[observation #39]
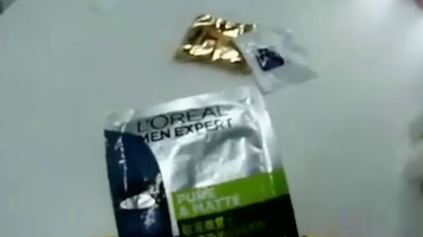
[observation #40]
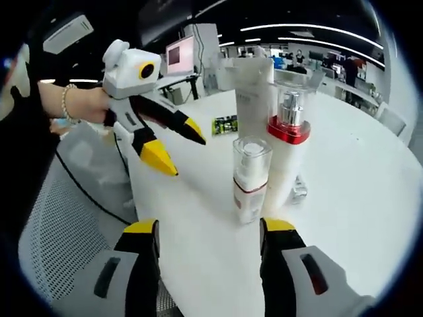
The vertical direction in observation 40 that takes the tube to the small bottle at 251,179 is down.
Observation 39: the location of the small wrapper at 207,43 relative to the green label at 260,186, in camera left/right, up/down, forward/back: 34 millimetres left, 116 millimetres up and 35 millimetres forward
